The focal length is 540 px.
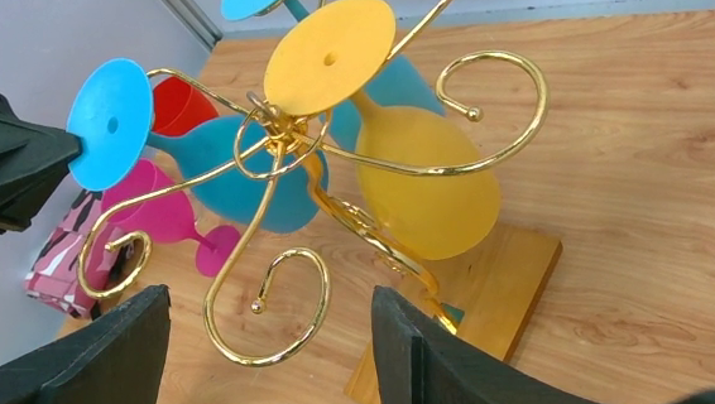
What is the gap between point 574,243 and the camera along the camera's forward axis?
514 millimetres

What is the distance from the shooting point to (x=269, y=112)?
26.4 cm

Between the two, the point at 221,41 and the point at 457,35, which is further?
the point at 221,41

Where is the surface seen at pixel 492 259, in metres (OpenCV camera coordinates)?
(0.122, 0.053, 0.516)

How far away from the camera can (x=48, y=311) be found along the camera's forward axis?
31.91 inches

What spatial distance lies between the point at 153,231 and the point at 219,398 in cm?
20.3

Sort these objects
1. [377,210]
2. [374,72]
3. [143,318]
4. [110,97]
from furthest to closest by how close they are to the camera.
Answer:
[377,210] > [110,97] > [374,72] > [143,318]

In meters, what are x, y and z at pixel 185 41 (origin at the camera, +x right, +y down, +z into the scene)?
(-0.312, -0.290, 0.961)

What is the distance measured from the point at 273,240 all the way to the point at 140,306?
0.556m

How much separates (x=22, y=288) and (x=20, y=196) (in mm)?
572

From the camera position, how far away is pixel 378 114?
1.043 ft

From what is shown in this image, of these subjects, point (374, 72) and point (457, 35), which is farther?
point (457, 35)

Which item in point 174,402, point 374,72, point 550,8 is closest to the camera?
point 374,72

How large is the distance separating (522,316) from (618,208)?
132 millimetres

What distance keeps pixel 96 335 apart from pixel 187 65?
3.138ft

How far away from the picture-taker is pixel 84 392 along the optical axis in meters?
0.081

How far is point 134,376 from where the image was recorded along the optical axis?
0.354ft

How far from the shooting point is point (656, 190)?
19.96 inches

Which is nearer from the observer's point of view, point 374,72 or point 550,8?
point 374,72

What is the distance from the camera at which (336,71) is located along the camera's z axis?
0.271 meters

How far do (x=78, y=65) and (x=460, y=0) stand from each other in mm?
567

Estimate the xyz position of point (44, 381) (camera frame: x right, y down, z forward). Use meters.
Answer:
(-0.047, 0.027, 0.075)

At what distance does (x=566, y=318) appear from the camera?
0.483 m
